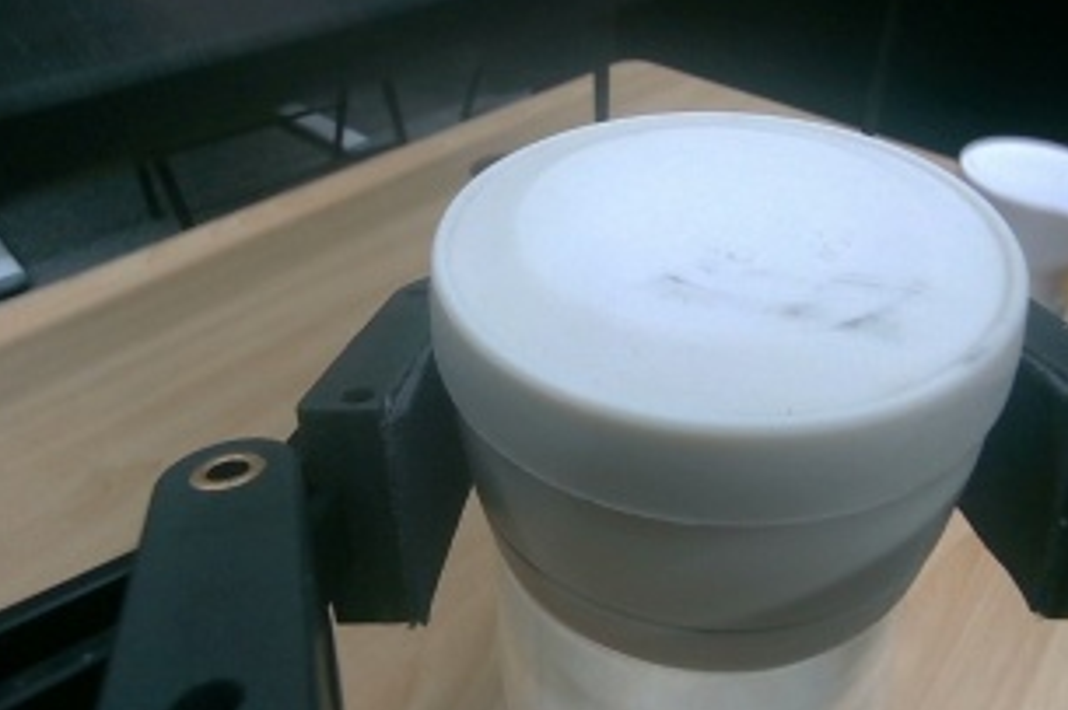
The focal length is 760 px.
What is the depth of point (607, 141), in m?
0.099
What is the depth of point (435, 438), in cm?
8.6
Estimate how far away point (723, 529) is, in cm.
6.7
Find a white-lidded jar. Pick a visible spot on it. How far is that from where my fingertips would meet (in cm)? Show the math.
Where the fingertips would meet: pixel (705, 369), depth ≈ 11.4 cm
White-lidded jar: pixel (723, 424), depth ≈ 6.2 cm
Ahead = object depth − fingertip depth = 6.2 − 11.4 = -5.2 cm
Right of the fingertips ≈ -0.3 cm
Down from the fingertips ≈ 0.1 cm
Straight-line distance = √(ahead² + right² + down²) = √((-5.2)² + (-0.3)² + 0.1²) = 5.2 cm
